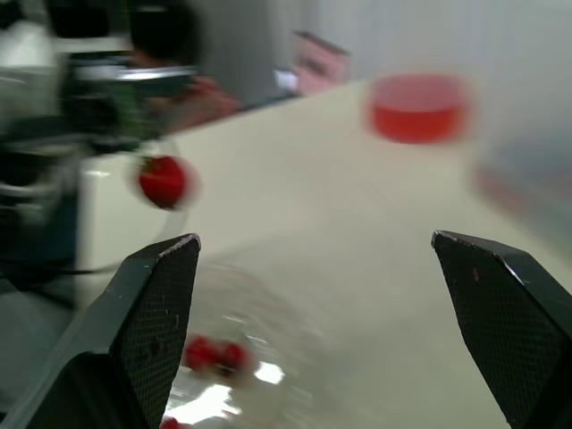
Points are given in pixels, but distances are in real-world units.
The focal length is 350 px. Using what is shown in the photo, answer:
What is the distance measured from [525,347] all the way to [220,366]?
0.994 feet

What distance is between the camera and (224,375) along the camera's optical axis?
12.48 inches

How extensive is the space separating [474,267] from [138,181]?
0.177 meters

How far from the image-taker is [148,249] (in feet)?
0.257

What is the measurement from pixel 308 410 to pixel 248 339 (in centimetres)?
8.9

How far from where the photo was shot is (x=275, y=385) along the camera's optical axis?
305mm

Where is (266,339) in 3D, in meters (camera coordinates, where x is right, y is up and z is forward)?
(-0.021, -0.118, 0.337)

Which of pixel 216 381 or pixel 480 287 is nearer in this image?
pixel 480 287

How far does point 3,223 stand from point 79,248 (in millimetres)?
188

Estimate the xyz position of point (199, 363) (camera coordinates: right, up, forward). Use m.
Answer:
(-0.082, -0.136, 0.321)

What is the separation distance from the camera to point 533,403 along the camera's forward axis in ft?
0.207

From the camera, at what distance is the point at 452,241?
0.093 meters

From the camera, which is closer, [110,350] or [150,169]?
[110,350]

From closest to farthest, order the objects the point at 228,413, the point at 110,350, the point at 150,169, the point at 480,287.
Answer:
the point at 110,350 → the point at 480,287 → the point at 150,169 → the point at 228,413

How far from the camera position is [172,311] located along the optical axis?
77 millimetres

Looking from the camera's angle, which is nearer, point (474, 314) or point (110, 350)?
point (110, 350)

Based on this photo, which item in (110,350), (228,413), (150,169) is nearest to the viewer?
(110,350)

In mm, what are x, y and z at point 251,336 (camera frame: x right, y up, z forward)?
(-36, -118, 342)

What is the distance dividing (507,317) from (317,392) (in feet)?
0.850

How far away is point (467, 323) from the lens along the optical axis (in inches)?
3.35

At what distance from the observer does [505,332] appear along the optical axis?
7.0 centimetres

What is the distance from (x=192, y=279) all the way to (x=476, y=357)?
0.243ft

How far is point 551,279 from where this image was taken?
6.7 centimetres
